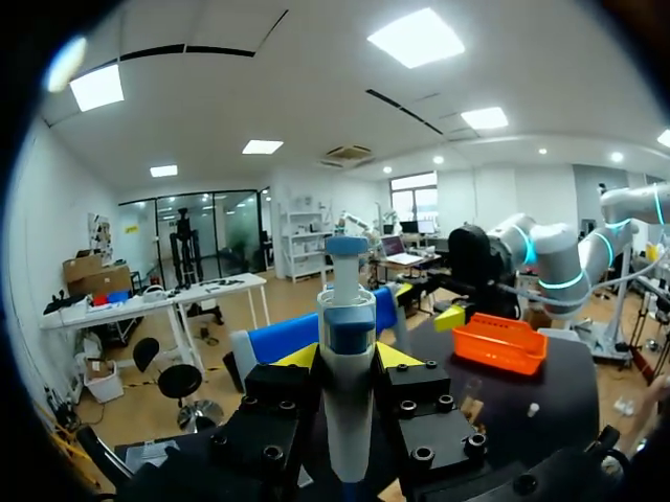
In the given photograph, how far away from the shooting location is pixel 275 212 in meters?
4.746

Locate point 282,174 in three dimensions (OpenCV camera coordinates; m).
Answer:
(-1.426, -1.950, 4.534)

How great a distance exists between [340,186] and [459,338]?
541.8cm

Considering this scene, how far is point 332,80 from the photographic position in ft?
5.392

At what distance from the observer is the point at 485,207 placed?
438.4 centimetres

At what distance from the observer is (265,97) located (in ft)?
5.939

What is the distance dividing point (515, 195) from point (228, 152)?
5.851 meters

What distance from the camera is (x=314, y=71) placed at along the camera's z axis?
1484 mm

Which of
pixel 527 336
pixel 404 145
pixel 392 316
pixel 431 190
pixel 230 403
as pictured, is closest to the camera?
pixel 392 316

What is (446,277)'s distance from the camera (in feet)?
1.165

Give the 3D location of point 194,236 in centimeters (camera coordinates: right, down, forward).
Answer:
(-203.5, -33.3, 246.2)

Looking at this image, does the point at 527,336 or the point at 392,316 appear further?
the point at 527,336

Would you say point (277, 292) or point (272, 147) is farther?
point (277, 292)

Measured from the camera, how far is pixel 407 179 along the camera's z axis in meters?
5.952

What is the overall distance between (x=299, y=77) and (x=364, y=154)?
2714 mm

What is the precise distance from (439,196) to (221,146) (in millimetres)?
5103

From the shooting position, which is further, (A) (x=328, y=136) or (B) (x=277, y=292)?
(B) (x=277, y=292)

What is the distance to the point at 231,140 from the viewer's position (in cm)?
272.6

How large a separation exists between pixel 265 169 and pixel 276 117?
8.384ft

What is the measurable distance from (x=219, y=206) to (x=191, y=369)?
5023 mm

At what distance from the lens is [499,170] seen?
153.25 inches

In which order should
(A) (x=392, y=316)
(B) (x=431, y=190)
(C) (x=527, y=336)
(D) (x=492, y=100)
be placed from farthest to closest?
(B) (x=431, y=190), (D) (x=492, y=100), (C) (x=527, y=336), (A) (x=392, y=316)

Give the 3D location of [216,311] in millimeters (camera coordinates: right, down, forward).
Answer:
(-1745, 664, 2569)
